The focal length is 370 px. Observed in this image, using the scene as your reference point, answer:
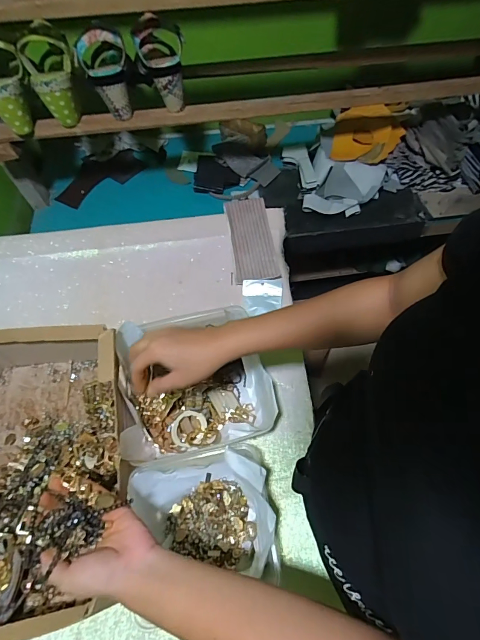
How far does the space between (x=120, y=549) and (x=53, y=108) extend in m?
0.711

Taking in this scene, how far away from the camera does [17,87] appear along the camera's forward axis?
0.649m

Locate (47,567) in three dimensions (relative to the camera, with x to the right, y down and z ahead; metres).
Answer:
(-0.174, 0.226, 0.362)

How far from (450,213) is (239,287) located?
603 mm

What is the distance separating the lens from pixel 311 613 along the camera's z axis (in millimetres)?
306

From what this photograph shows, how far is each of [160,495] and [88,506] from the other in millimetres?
128

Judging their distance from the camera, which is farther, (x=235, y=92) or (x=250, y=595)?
(x=235, y=92)

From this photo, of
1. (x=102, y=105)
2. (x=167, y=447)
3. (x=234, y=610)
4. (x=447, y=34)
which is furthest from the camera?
(x=447, y=34)

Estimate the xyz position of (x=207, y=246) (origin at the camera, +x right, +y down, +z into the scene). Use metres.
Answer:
(-0.060, -0.142, 0.709)

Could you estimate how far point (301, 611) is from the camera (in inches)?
12.14

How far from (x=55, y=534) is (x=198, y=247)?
489mm

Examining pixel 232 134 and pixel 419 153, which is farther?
pixel 232 134

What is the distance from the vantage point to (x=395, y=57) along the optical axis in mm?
836

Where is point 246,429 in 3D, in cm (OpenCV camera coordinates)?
(1.2, 15.5, 53.5)

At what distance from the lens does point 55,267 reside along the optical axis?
0.699 m

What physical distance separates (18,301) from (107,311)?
158 mm

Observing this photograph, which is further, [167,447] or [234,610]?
[167,447]

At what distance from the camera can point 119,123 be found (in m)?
0.716

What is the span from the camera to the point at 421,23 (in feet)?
2.767

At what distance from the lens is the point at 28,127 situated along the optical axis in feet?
2.291

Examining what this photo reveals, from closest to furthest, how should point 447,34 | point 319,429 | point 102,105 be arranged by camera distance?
1. point 319,429
2. point 102,105
3. point 447,34

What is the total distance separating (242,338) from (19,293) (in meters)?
0.484

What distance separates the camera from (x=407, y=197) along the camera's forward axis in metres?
0.914
